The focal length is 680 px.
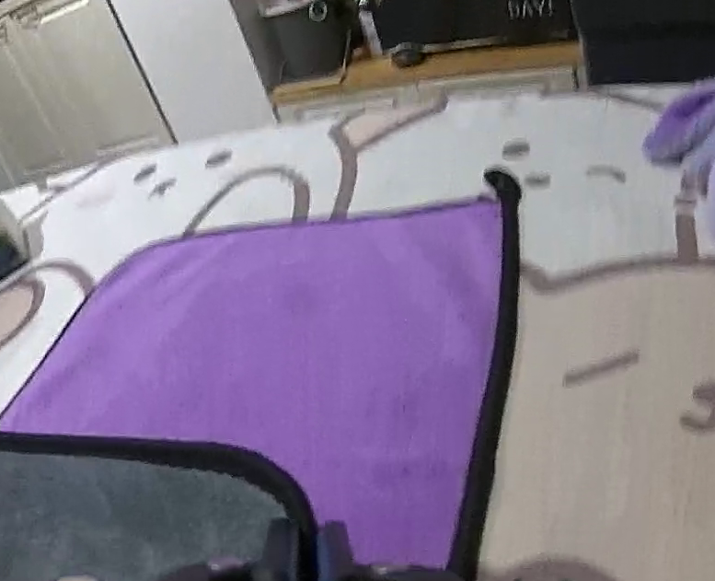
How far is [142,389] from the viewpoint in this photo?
1.167ft

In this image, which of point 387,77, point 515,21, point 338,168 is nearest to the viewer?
point 338,168

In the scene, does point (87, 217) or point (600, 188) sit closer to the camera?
point (600, 188)

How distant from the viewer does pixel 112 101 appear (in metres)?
2.43

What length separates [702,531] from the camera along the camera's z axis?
0.696 ft

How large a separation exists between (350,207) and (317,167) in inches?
3.07

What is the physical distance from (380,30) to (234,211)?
1778 millimetres

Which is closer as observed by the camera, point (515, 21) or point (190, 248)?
point (190, 248)

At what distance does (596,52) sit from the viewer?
1042mm

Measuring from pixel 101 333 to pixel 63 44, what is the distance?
229.2cm

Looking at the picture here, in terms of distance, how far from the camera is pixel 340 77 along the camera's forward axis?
7.082 ft

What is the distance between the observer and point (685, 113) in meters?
0.40

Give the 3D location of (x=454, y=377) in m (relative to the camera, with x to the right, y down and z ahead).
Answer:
(0.043, 0.038, 0.302)

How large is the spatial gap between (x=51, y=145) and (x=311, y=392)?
271.7cm

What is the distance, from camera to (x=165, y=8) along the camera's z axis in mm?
2090

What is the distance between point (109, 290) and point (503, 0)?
5.860ft

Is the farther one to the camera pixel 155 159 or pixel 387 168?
pixel 155 159

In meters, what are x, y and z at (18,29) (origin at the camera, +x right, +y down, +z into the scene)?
(-1.260, -1.042, 2.264)

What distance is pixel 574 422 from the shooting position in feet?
0.88

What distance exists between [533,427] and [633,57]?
0.96m

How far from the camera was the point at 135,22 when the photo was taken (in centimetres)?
214.7

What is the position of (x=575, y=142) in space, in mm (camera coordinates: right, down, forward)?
(148, -103, 443)

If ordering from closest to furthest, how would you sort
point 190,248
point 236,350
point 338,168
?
point 236,350
point 190,248
point 338,168
